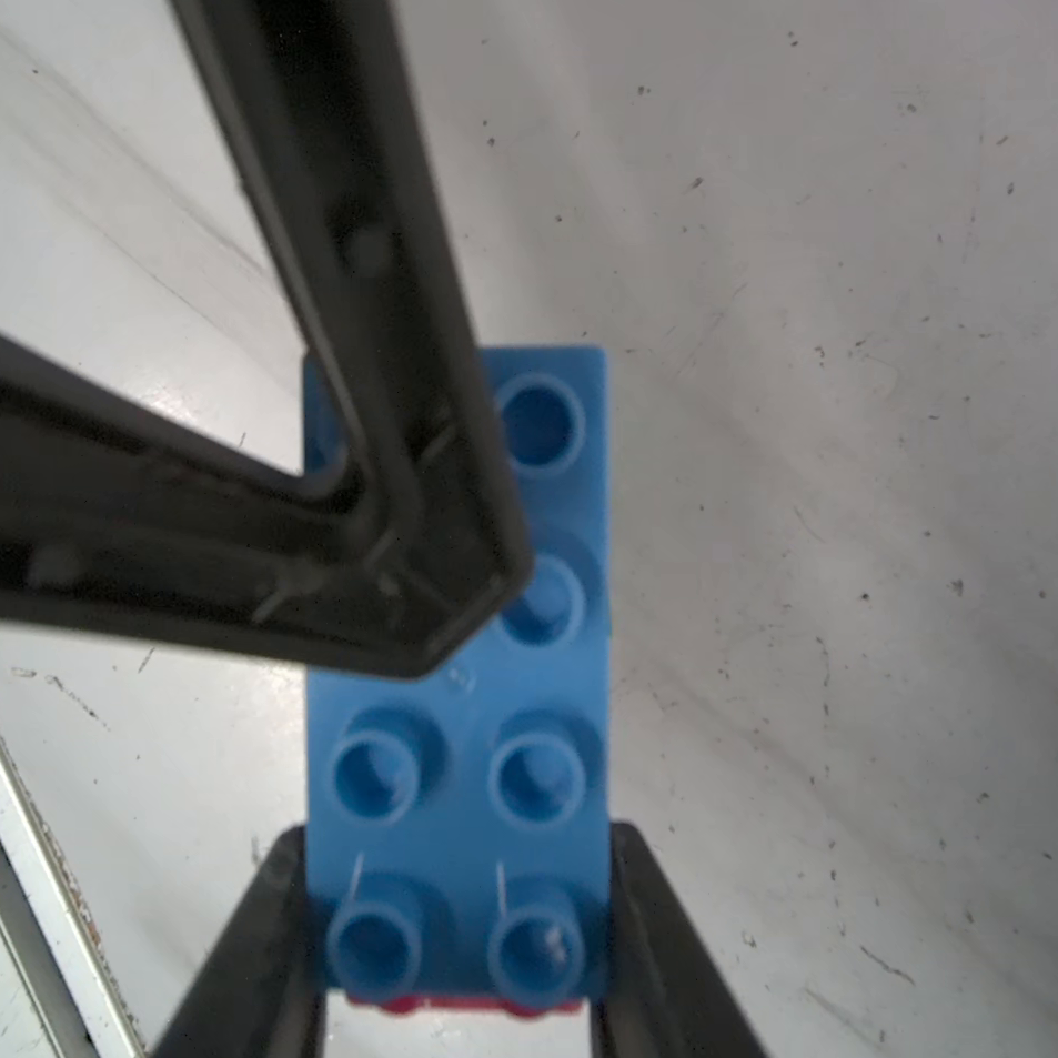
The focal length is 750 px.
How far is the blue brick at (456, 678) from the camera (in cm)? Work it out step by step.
Actual size ≈ 3.1 cm
Edge pixels: (308, 678), (607, 678)
Size in the image = 607 − 308 = 299 px
Distance from the camera = focal length × actual size ÷ size in the image = 750 × 3.1 ÷ 299 = 7.8 cm
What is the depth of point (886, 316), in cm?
17.0
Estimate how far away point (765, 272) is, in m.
0.172
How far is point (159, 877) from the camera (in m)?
0.181
